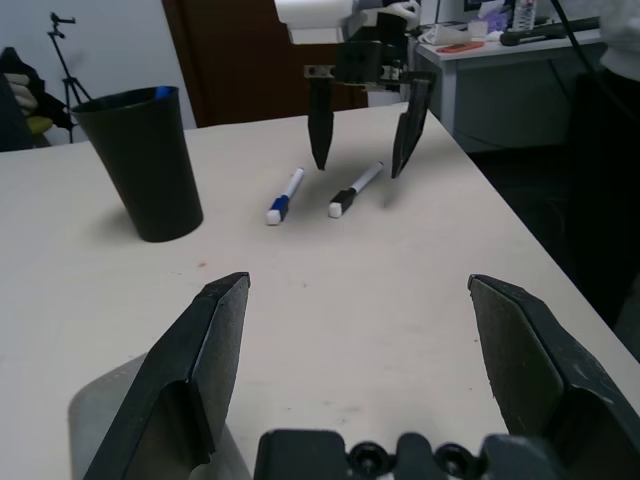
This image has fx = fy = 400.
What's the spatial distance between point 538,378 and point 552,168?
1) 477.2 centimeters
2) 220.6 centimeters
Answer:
2) 220.6 centimeters
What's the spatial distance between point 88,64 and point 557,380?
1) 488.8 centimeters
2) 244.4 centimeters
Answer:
2) 244.4 centimeters
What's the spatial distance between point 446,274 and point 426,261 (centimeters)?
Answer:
1.9 centimeters
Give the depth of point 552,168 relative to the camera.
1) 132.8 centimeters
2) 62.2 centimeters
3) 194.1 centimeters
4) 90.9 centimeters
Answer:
3) 194.1 centimeters
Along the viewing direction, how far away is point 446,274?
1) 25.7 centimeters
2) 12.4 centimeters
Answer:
1) 25.7 centimeters
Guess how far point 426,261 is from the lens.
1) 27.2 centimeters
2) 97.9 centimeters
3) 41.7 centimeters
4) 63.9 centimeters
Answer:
1) 27.2 centimeters
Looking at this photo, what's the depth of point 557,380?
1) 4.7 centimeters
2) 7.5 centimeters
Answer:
2) 7.5 centimeters
